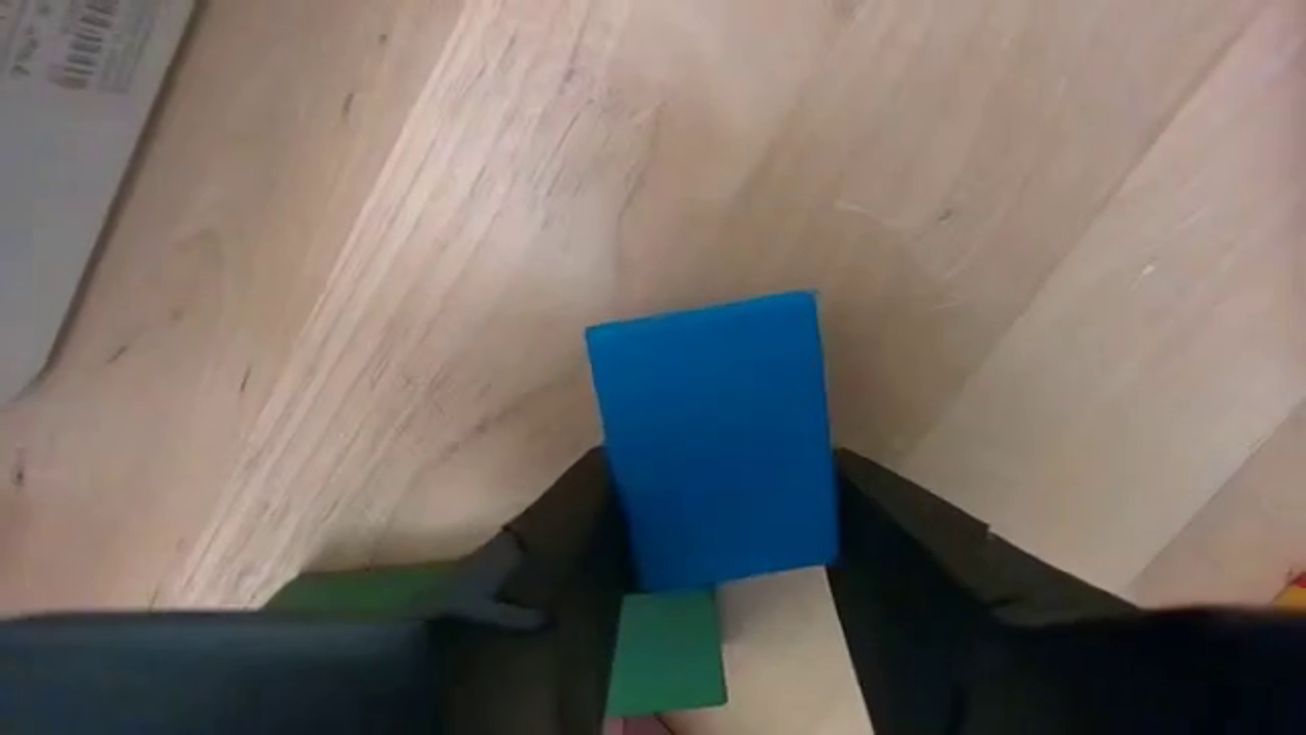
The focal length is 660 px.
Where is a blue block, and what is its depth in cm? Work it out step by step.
Position in the image: (709, 374)
Edge pixels: (699, 310), (744, 576)
Size in the image = sqrt((744 - 699)**2 + (576 - 310)**2) = 270 px
Real size ~ 3.5 cm
Depth = focal length * real size / size in the image = 660 * 3.5 / 270 = 8.6 cm
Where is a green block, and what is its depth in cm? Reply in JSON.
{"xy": [668, 672], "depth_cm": 9.9}
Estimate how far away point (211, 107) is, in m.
0.09
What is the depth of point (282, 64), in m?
0.09
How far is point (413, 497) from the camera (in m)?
0.10
